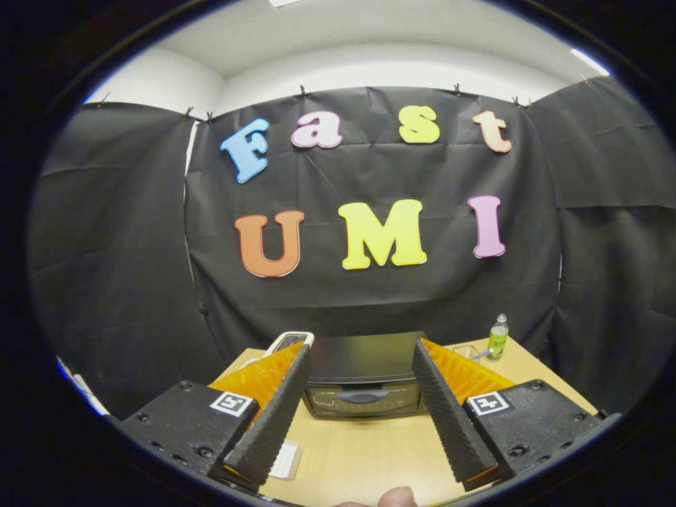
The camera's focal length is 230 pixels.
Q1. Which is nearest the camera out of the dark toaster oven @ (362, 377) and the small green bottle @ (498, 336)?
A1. the dark toaster oven

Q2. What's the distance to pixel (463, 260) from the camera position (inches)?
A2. 34.3 in

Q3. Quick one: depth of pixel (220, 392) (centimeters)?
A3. 6.8 cm

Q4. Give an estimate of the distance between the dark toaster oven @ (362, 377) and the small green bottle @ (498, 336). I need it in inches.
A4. 18.9 in

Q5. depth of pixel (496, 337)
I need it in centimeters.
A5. 54.8 cm

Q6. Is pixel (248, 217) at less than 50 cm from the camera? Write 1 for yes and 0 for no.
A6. 0

